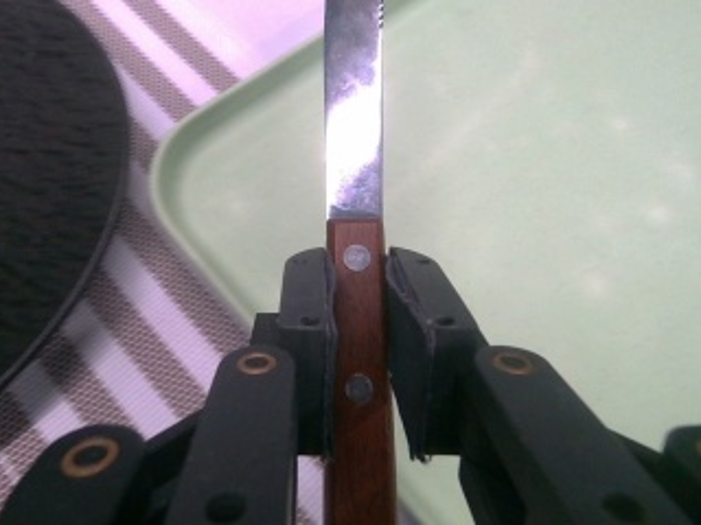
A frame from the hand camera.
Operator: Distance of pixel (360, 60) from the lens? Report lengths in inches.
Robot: That's 4.1 in.
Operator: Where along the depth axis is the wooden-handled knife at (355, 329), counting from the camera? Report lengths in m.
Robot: It's roughly 0.091 m from the lens.
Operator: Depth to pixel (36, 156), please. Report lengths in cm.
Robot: Roughly 15.9 cm.
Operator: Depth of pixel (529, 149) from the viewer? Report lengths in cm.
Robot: Depth: 20.3 cm.
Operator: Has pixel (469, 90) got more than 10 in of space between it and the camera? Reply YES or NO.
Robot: NO
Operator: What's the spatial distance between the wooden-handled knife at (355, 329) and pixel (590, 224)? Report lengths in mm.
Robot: Close to 140 mm.
